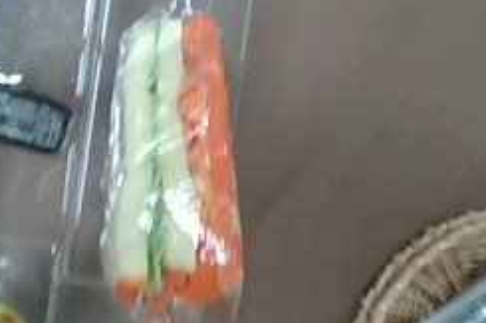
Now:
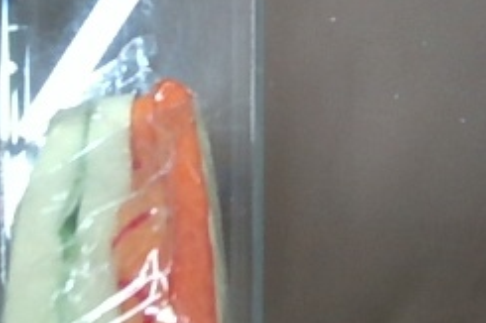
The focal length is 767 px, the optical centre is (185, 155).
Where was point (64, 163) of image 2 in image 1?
[146, 54]
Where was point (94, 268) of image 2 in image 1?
[169, 110]
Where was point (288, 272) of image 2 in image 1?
hidden
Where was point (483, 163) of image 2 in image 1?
[363, 90]
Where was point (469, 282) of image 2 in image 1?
[342, 166]
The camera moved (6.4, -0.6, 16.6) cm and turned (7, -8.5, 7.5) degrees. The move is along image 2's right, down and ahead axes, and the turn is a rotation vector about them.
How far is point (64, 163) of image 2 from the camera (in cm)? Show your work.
Match in image 1: (146, 54)
Lens distortion: small
Without the rotation = (146, 54) rotated by (-7, 8.5, -7.5) degrees = (253, 147)
Parallax in x = 253 - 64 = 189 px
Pixels from centre = 253 - 185 = 68 px
Depth = (focal length · move right - pixels from centre · move ahead) / parallax = (767 · 6.4 - 68 · 16.6) / 189 = (4908.8 - 1128.8) / 189 = 3780 / 189 = 20.0 cm
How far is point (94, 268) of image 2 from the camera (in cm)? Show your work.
Match in image 1: (169, 110)
Lens distortion: small
Without the rotation = (169, 110) rotated by (-7, 8.5, -7.5) degrees = (284, 199)
Parallax in x = 284 - 94 = 190 px
Pixels from centre = 284 - 185 = 99 px
Depth = (focal length · move right - pixels from centre · move ahead) / parallax = (767 · 6.4 - 99 · 16.6) / 190 = (4908.8 - 1643.4) / 190 = 3265.4 / 190 = 17.2 cm
